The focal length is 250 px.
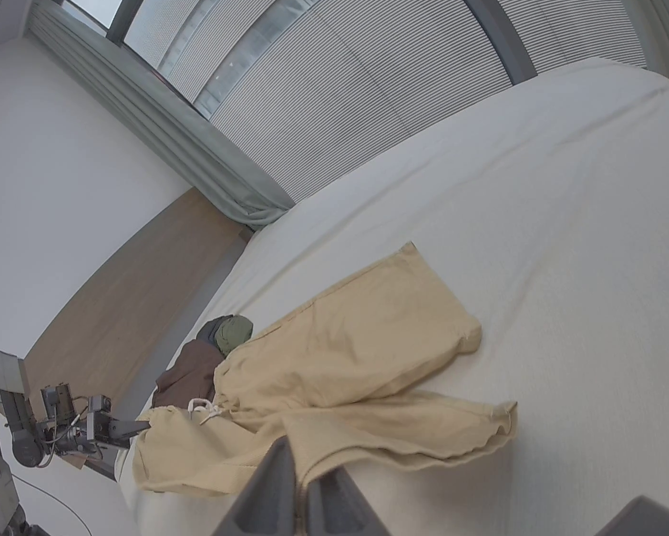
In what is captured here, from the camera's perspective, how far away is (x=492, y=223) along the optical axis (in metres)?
0.35

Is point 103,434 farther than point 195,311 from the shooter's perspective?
No

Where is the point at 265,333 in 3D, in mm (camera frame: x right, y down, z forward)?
(-145, 137, 499)

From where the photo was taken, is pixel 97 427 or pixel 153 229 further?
pixel 153 229

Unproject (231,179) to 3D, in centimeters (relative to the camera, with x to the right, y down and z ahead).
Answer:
(-54.1, -49.2, 125.2)

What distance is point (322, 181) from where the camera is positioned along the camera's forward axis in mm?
1341

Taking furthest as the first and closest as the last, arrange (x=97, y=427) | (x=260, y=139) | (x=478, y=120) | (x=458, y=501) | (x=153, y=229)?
(x=260, y=139)
(x=153, y=229)
(x=478, y=120)
(x=97, y=427)
(x=458, y=501)

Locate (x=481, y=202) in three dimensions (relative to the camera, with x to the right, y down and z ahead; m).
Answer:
(0.250, -0.116, 0.396)

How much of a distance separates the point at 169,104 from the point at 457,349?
1.52 metres

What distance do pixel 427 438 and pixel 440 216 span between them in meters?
0.37

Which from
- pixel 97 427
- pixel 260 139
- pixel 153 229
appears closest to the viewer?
pixel 97 427

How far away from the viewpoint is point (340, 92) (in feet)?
3.47

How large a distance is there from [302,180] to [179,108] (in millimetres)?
759

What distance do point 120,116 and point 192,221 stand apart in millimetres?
849

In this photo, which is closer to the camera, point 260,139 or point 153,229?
point 153,229

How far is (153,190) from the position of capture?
112.8 cm

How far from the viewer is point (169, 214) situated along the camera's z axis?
3.605 ft

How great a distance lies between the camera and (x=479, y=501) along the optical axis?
0.13 meters

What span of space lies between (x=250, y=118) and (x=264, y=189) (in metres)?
0.39

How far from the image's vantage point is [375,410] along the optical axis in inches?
9.09

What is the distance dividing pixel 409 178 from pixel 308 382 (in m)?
0.58

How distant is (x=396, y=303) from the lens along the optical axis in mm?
346

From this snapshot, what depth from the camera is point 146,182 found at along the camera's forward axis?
1.11m
